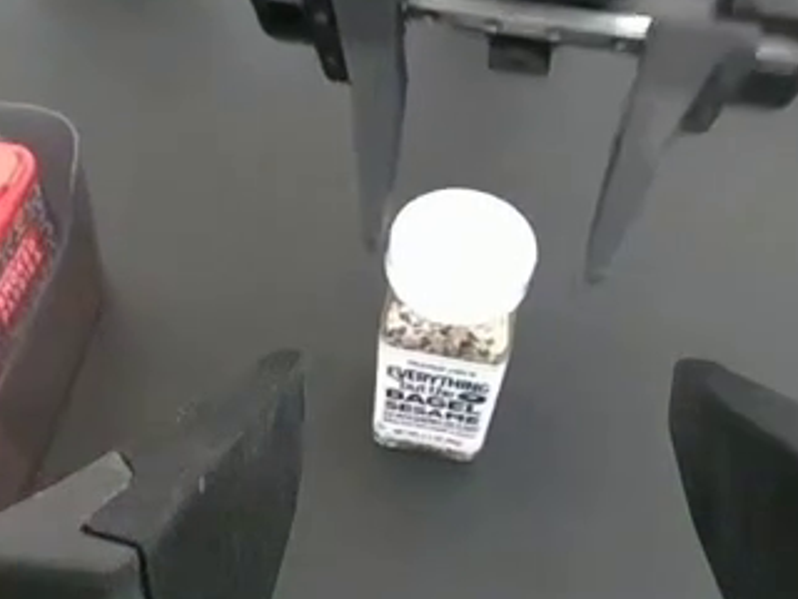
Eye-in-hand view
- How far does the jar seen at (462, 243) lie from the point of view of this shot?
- approximately 24.8 centimetres
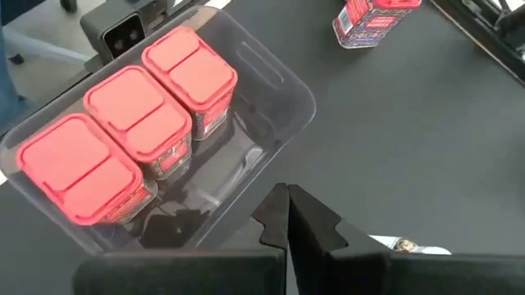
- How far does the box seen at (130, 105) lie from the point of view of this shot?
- approximately 18.2 centimetres
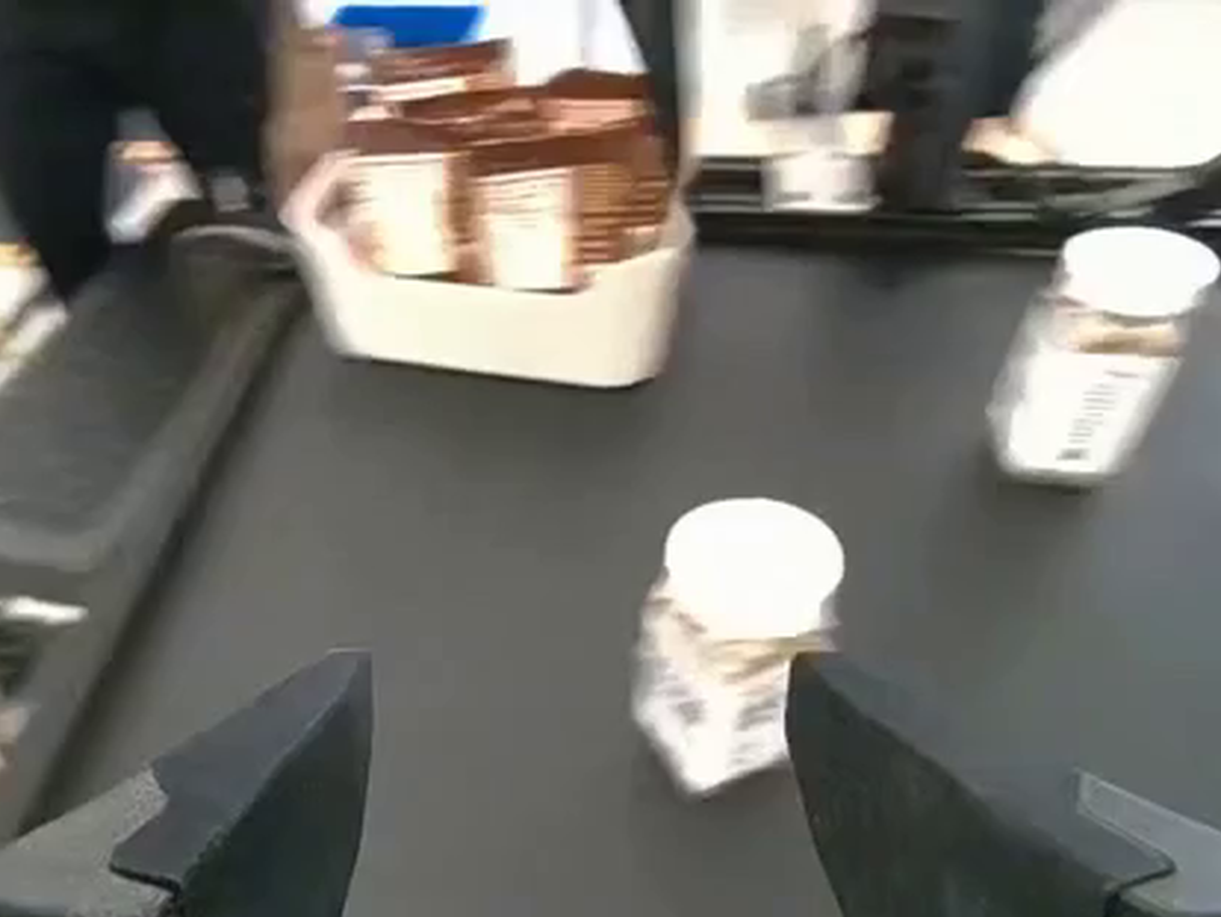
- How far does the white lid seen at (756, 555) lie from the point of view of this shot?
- approximately 28.2 centimetres
